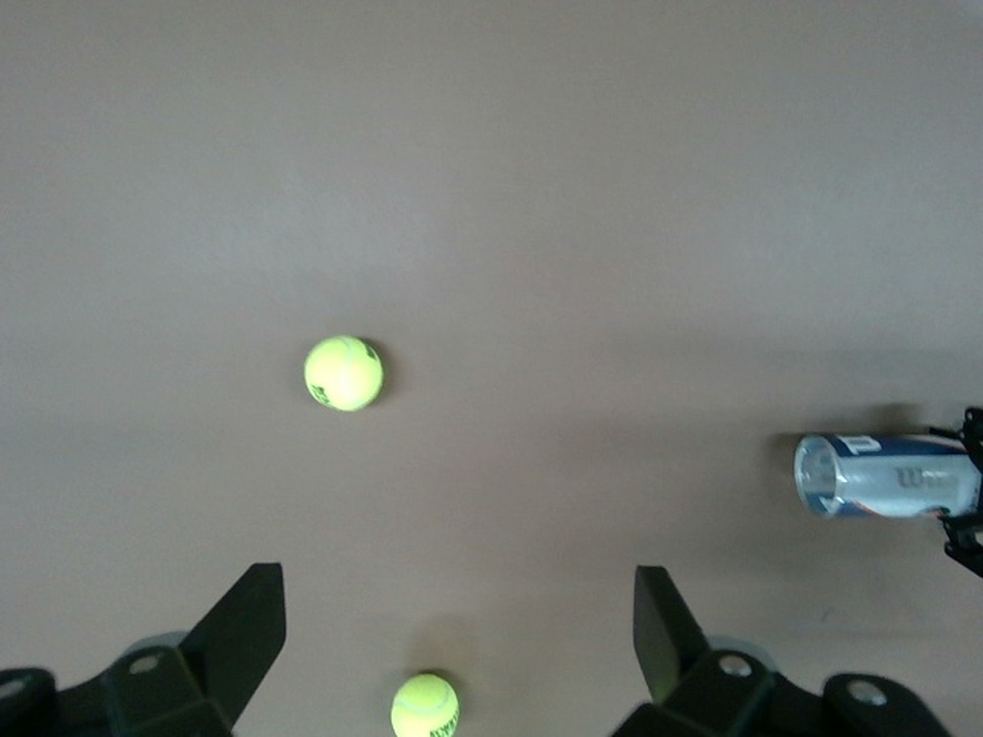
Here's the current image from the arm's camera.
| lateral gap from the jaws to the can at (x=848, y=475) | right 30.4 centimeters |
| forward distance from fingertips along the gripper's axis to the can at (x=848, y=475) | 32.7 centimeters |
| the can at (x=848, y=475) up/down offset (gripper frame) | down 5.0 centimeters |
